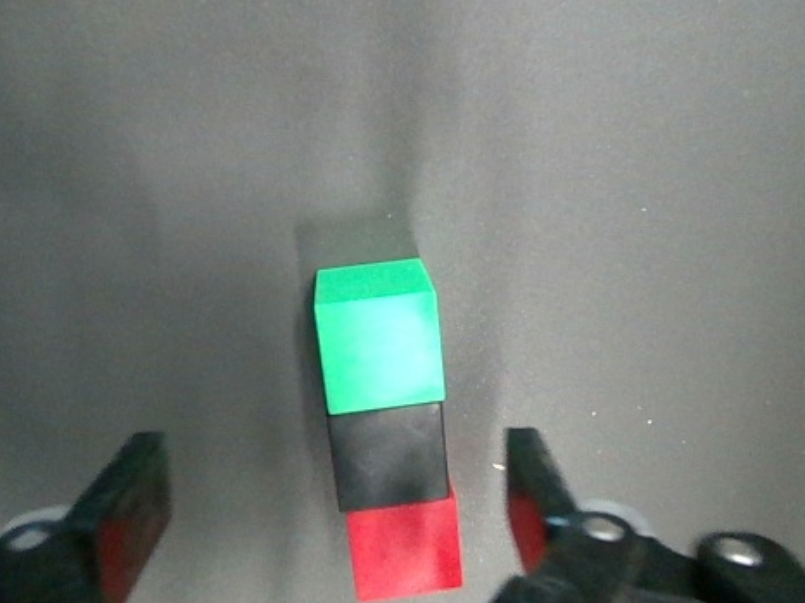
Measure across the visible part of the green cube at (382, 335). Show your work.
True size ≈ 3.3 cm
Edge pixels: (320, 343), (438, 328)
Size in the image = √((438 - 320)² + (343 - 328)²) = 119 px
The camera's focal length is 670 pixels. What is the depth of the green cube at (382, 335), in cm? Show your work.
Depth = focal length · true size / size in the image = 670 · 3.3 / 119 = 18.6 cm
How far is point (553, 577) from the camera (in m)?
0.091
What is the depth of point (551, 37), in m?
0.213
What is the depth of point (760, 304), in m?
0.244
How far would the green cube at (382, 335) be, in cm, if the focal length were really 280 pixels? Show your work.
Depth = focal length · true size / size in the image = 280 · 3.3 / 119 = 7.8 cm
